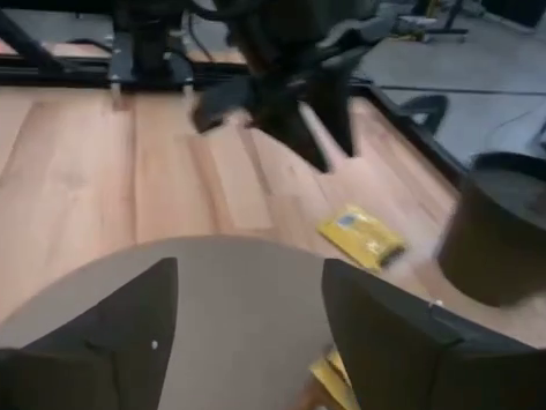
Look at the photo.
Would rotating the camera to the left push the plant pot near column 516, row 247 further from the centre of view?
yes
Is the horizontal gap from the plant pot near column 516, row 247 to the left edge bigger than half the image width?
yes
